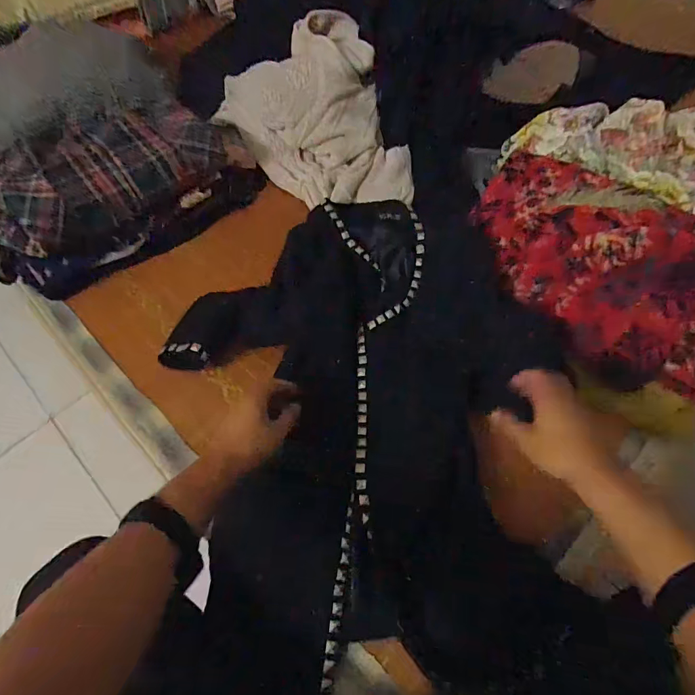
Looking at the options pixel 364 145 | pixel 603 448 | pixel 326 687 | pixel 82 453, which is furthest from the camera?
pixel 82 453

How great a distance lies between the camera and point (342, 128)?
0.866 meters

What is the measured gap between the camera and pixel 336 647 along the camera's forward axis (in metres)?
0.511

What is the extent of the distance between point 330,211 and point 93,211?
1.297ft

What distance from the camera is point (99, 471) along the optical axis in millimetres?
1023

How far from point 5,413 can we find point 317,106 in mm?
1104

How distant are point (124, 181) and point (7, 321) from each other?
2.437 feet

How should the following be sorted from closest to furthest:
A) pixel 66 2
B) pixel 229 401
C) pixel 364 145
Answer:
pixel 229 401 < pixel 364 145 < pixel 66 2

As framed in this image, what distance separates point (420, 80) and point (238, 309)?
63.1 centimetres

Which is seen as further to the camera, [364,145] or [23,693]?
[364,145]

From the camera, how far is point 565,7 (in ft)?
3.961

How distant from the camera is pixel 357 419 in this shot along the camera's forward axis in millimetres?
625

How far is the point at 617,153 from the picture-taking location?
2.750ft

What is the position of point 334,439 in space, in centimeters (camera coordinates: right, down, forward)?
(-1.8, 12.7, 61.0)

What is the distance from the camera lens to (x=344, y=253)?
2.485 feet

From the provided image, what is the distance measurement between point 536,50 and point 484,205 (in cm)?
51.6

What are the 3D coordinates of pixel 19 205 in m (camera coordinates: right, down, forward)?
(-0.507, -0.219, 0.684)

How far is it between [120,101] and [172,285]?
0.371 meters

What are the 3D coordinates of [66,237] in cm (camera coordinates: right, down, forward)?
(-46.2, -18.0, 72.6)

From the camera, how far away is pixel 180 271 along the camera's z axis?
82.4cm

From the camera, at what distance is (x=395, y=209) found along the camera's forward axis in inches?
30.89
